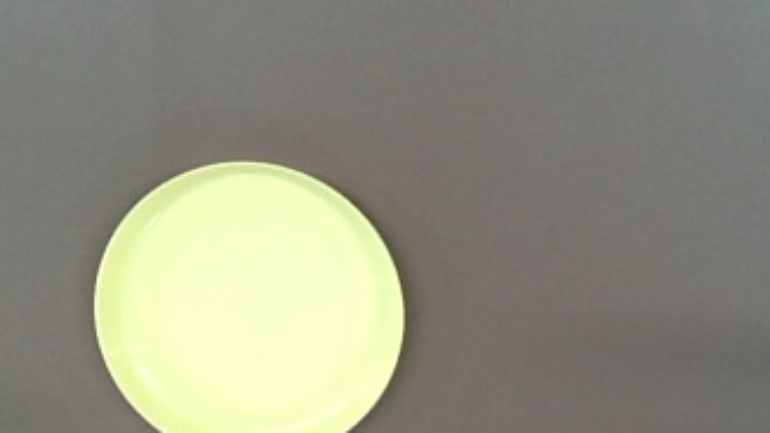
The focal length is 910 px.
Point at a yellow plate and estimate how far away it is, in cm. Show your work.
Pixel: (248, 297)
Edge pixels: (95, 311), (403, 311)
Size in pixels = 403 − 95 = 308 px
Physical size ≈ 18.7 cm
Depth = focal length × physical size ÷ size in pixels = 910 × 18.7 ÷ 308 = 55.2 cm
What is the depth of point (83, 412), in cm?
58.6
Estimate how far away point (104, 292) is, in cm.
55.0
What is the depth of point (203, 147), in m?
0.537
